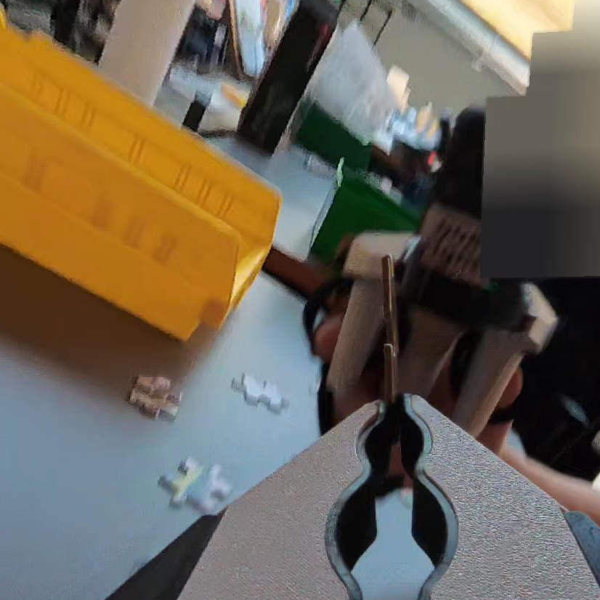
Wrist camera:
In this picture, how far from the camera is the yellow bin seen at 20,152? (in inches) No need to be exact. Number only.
18
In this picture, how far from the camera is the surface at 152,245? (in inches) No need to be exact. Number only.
19
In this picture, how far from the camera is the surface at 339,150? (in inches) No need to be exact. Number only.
67
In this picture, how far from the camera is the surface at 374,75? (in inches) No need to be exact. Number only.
68
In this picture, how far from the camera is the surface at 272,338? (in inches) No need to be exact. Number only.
24
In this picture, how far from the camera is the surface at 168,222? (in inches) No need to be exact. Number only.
18
